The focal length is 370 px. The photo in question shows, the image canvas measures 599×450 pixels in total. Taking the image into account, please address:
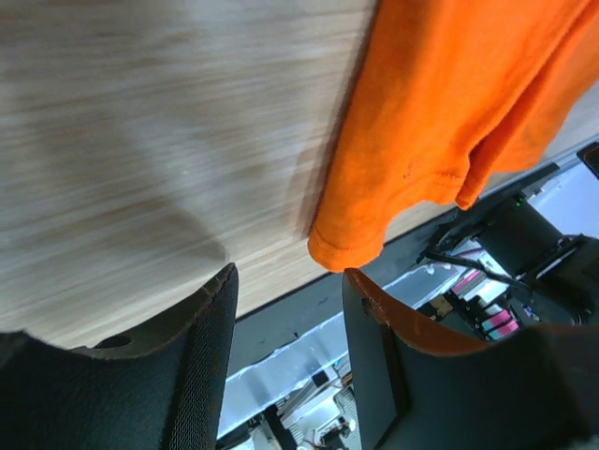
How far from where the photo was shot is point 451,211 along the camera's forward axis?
0.310 meters

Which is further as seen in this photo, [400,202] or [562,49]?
[400,202]

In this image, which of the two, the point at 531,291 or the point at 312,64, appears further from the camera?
the point at 531,291

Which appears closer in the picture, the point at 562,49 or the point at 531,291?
the point at 562,49

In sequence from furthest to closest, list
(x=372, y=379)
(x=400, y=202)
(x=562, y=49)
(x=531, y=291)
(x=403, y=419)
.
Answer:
(x=531, y=291), (x=400, y=202), (x=562, y=49), (x=372, y=379), (x=403, y=419)

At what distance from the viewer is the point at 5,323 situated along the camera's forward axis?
0.345 feet

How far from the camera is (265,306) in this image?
8.98 inches

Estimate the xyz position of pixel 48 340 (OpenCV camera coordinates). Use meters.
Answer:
(-0.086, 0.039, 0.124)

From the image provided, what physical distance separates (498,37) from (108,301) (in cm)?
16.3

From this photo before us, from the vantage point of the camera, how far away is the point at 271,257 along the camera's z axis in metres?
0.176

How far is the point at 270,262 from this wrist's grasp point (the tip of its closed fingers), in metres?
0.033

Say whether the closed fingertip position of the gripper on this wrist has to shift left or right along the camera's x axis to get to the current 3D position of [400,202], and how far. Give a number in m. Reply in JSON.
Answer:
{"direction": "right", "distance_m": 0.055}

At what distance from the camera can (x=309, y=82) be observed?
100 millimetres

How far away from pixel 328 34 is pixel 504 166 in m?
0.193

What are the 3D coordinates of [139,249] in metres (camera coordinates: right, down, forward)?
(-0.050, 0.007, 0.115)

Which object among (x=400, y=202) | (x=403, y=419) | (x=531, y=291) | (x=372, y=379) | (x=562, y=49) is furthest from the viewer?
(x=531, y=291)

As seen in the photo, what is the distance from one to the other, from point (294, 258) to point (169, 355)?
0.426 ft

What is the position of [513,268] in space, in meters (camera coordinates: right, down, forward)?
(0.208, 0.040, 0.355)

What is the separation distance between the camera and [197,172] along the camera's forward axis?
0.335 feet

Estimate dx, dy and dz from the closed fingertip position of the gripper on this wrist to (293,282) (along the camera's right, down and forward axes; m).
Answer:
(-0.001, 0.016, 0.077)

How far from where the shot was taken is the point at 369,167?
12.5 cm

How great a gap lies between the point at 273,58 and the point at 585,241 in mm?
372

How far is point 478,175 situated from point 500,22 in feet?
0.295

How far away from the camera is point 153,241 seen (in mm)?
115

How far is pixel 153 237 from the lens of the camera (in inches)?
4.46

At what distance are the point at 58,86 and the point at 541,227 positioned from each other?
39.5cm

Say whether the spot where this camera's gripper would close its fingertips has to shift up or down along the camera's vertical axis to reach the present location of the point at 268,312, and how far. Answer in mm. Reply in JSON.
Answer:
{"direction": "down", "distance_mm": 37}
